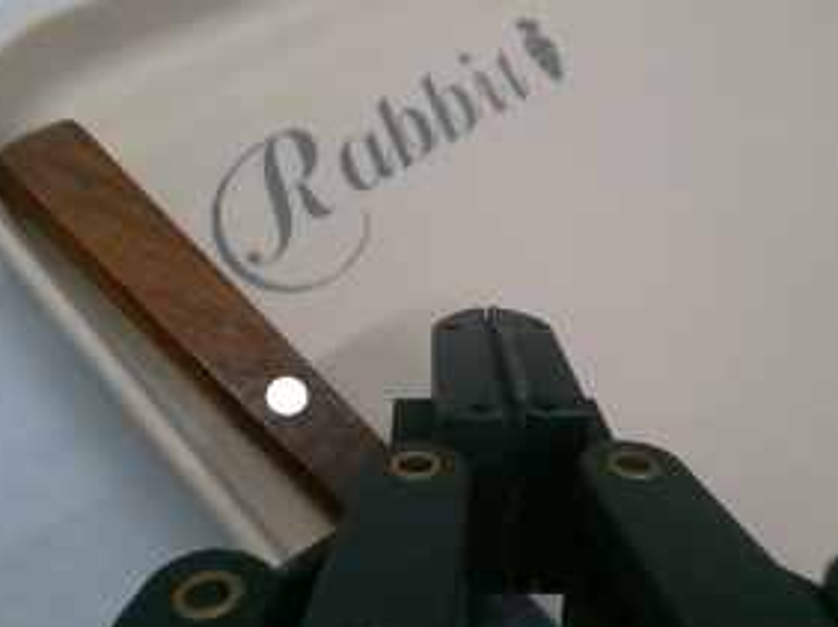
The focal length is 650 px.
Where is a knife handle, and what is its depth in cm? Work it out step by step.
Pixel: (158, 298)
Endpoints: (155, 346), (225, 277)
Size in the image = sqrt((225 - 155)^2 + (346 - 277)^2) = 98 px
True size: about 1.5 cm
Depth = focal length * true size / size in the image = 650 * 1.5 / 98 = 9.9 cm
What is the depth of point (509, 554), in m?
0.08
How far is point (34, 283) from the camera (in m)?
0.09
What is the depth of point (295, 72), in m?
0.14
